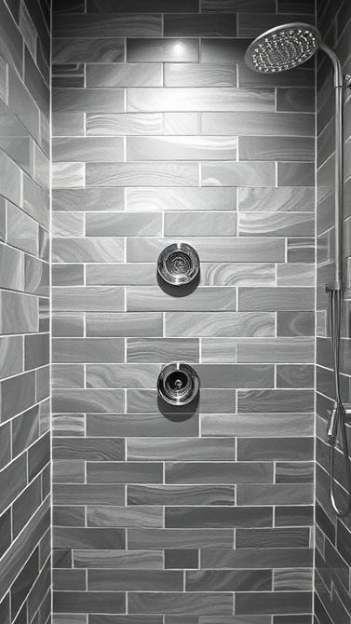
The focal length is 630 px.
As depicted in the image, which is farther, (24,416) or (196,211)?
(196,211)

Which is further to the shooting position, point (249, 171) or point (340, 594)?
point (249, 171)

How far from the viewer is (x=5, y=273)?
1856mm

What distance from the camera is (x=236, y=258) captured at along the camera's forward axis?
2496 millimetres

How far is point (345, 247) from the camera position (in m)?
2.10

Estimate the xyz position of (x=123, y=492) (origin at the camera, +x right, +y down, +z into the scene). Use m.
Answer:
(-0.21, 0.71, 2.45)

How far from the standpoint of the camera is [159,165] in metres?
2.51

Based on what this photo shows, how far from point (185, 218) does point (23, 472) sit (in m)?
1.13

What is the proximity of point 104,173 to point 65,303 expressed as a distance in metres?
0.52

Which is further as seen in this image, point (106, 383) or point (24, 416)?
point (106, 383)

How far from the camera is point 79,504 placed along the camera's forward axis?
2.46 metres

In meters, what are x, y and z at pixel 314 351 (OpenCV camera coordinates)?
(0.55, 0.16, 2.49)

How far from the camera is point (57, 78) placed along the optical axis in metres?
2.55

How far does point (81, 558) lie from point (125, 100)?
180 centimetres

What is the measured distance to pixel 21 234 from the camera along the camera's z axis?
2.05 m

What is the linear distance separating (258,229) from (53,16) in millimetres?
1136

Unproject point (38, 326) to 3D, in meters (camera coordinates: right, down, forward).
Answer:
(-0.49, 0.05, 2.29)

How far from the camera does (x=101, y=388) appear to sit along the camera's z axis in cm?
248

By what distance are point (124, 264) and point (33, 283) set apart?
417 millimetres

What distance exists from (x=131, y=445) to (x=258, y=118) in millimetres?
1364

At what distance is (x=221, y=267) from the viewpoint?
2.49 meters
